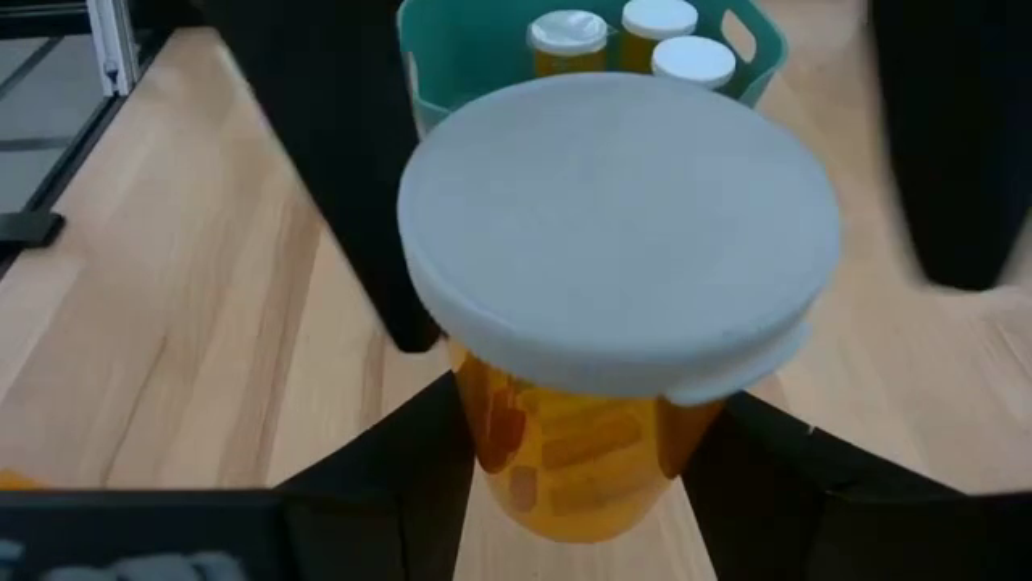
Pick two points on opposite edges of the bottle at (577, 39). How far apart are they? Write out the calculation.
Actual span ≈ 4.4 cm
Opposite edges: (530, 45), (605, 37)
Apparent span = √((605 − 530)² + (45 − 37)²) = 75 px
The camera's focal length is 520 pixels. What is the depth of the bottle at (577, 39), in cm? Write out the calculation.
Depth = focal length × actual span ÷ apparent span = 520 × 4.4 ÷ 75 = 30.5 cm
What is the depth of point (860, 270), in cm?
27.7
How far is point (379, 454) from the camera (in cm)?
6.6
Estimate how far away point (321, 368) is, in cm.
25.5
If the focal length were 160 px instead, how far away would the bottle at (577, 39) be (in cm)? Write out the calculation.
Depth = focal length × actual span ÷ apparent span = 160 × 4.4 ÷ 75 = 9.4 cm
